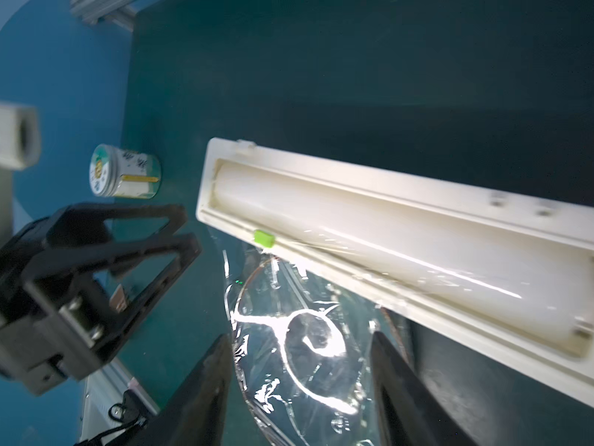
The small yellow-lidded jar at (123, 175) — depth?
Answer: Depth: 43.0 cm.
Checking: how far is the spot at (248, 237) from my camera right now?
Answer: I'd estimate 24.9 cm.
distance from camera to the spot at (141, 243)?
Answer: The spot at (141, 243) sits about 14.8 cm away.
